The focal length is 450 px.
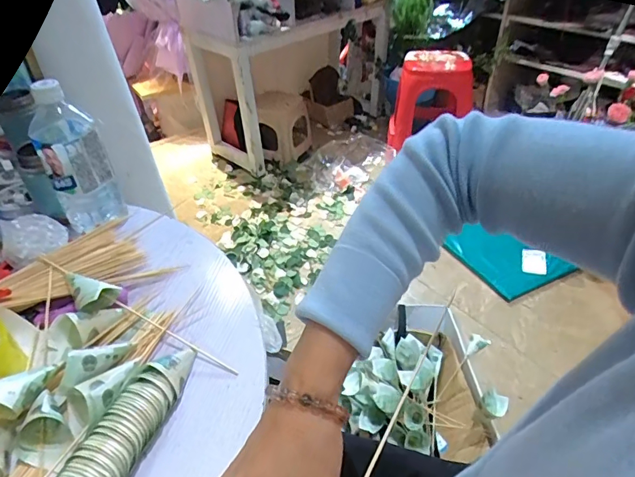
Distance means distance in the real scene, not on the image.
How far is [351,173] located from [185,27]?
3.057ft

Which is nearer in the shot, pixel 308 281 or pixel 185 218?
pixel 308 281

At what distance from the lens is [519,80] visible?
2150 mm

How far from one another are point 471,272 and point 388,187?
1.249 meters

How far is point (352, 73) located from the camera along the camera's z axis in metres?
2.463

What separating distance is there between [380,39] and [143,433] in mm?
2379

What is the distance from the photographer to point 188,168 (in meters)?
2.066

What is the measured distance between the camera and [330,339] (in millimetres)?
286

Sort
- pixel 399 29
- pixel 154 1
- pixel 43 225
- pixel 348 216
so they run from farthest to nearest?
pixel 399 29 > pixel 154 1 > pixel 348 216 > pixel 43 225

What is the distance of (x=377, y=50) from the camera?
7.595 feet

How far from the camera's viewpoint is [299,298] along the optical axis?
1.459 metres

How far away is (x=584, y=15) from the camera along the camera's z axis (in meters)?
1.491

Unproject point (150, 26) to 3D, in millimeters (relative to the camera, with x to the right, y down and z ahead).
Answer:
(-798, -1012, 2151)

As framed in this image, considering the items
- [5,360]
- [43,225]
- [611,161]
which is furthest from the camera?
[43,225]

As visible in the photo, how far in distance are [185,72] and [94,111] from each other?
170.1cm

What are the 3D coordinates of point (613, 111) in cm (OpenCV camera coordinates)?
(83.5, -35.7, 127.3)

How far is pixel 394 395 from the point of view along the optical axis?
2.603ft

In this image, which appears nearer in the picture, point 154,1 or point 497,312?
point 497,312

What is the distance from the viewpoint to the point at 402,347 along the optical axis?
0.865 metres

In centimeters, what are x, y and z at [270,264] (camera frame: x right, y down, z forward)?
(-16.5, 9.3, 158.9)

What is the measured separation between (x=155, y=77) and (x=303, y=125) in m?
0.869

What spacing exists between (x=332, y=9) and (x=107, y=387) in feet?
6.666
